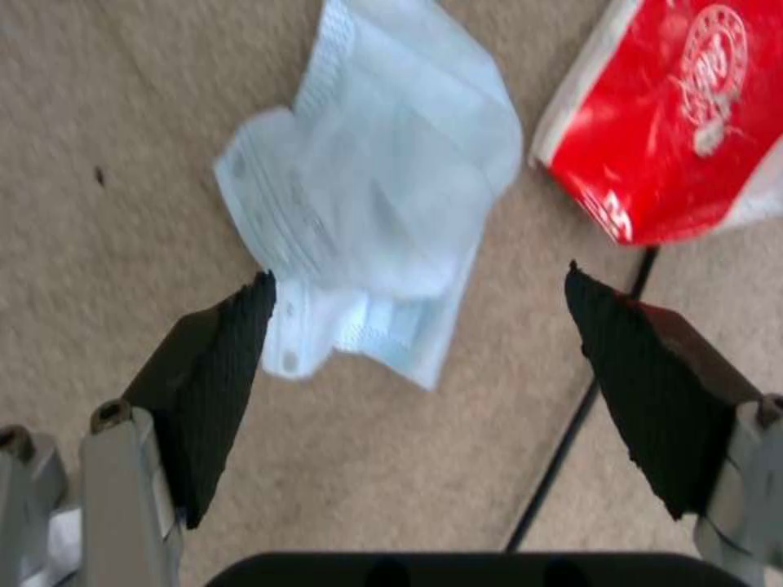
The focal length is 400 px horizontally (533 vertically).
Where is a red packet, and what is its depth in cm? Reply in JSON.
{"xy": [677, 123], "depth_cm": 19.1}
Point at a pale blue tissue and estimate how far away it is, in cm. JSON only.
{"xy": [374, 204], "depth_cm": 15.5}
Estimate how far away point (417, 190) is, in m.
0.161
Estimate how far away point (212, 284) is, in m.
0.140
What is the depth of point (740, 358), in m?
0.316
